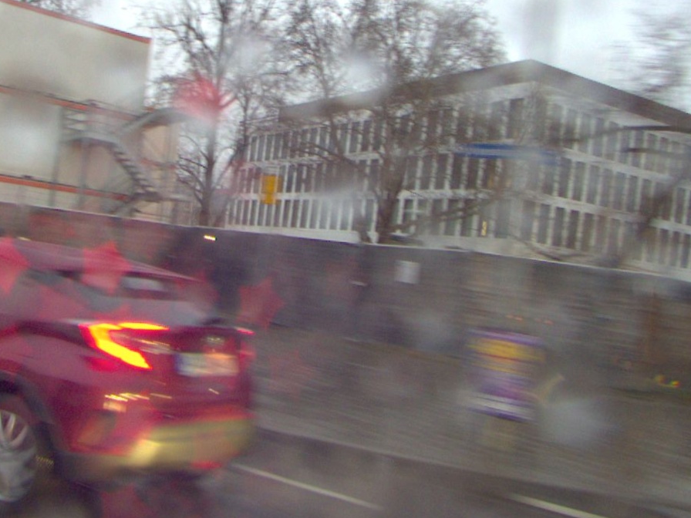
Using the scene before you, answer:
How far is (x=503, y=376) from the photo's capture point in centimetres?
823

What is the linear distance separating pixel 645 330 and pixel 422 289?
407cm

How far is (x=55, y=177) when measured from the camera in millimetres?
25051

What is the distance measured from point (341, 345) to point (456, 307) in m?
2.47

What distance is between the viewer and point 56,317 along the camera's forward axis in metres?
4.05

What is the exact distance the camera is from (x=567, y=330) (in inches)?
596

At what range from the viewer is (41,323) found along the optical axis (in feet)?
13.2

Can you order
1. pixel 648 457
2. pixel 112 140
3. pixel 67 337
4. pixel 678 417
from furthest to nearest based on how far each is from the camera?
pixel 112 140, pixel 678 417, pixel 648 457, pixel 67 337

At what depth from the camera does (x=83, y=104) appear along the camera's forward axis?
25691mm

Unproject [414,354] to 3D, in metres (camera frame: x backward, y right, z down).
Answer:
(-15.75, 1.33, 1.85)

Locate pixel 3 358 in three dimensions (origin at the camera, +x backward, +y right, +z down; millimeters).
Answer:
(-4087, -1943, 548)

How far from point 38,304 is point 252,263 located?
14.8 metres

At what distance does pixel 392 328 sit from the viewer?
53.9ft

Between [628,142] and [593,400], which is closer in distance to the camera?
[593,400]

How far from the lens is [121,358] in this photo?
12.7ft

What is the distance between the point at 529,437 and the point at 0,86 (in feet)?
70.6

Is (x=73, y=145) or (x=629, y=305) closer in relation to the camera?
(x=629, y=305)

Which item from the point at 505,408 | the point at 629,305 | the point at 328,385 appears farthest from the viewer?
the point at 629,305

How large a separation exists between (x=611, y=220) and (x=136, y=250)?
1128 cm

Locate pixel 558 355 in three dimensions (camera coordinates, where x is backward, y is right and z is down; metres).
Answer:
(-15.16, 3.92, 1.76)

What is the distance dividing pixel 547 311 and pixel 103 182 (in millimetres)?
16941

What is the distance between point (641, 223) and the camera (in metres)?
15.5
